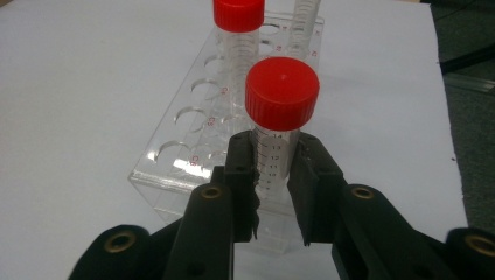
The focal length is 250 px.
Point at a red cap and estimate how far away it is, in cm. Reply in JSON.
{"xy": [283, 84], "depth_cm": 6.4}
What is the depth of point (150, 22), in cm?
31.6
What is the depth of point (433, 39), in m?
0.291
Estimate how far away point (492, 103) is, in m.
1.066
